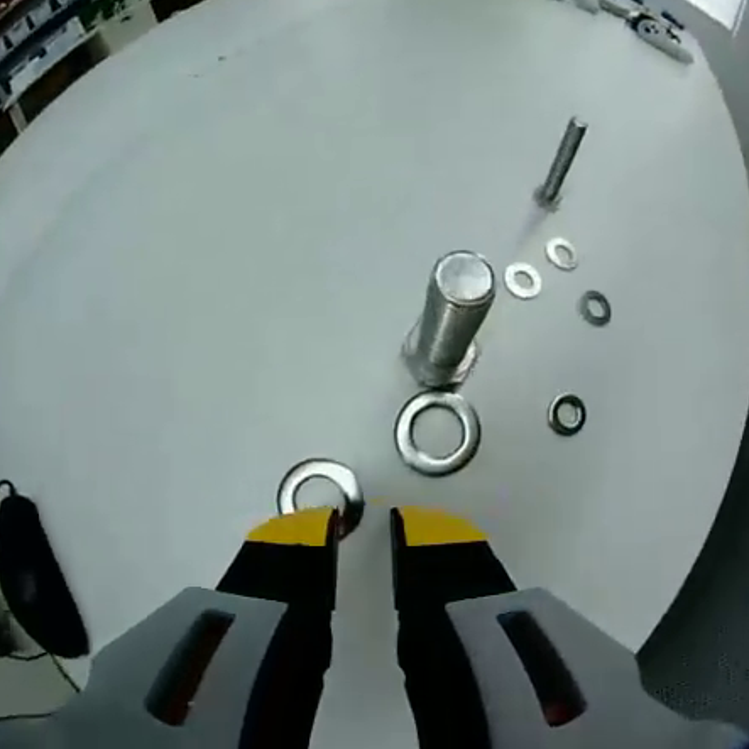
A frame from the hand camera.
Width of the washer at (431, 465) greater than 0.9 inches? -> Yes
